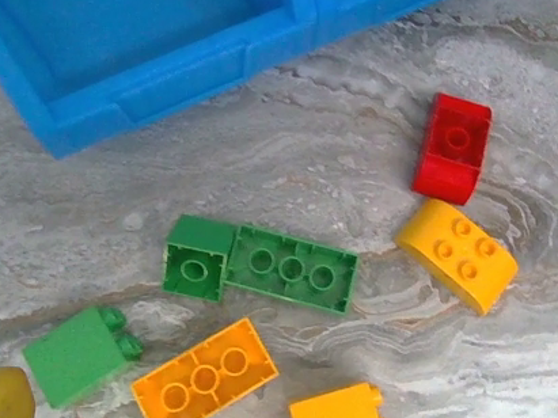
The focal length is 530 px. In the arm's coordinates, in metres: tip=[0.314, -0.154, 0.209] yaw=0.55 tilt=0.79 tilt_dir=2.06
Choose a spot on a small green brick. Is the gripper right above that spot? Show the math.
Small green brick: at (197, 242)
Spot straight below the gripper: (276, 386)
Error right in the picture ≈ -0.040 m
Error up in the picture ≈ 0.068 m
Picture right, in the arm's axes = (cos(yaw), sin(yaw)) = (cos(0.55), sin(0.55)) = (0.853, 0.523)
Picture up, in the arm's axes = (-sin(yaw), cos(yaw)) = (-0.523, 0.853)
Move = error right * picture right + error up * picture up = -0.040 * (0.853, 0.523) + 0.068 * (-0.523, 0.853) = (-0.070, 0.037) m
New position = tip + move = (0.314, -0.154) + (-0.070, 0.037) = (0.244, -0.117) m
Length of the move = sqrt((-0.070)^2 + 0.037^2) = 0.079 m
Lined up (within 0.02 m)? 0.079 >= 0.02, so no
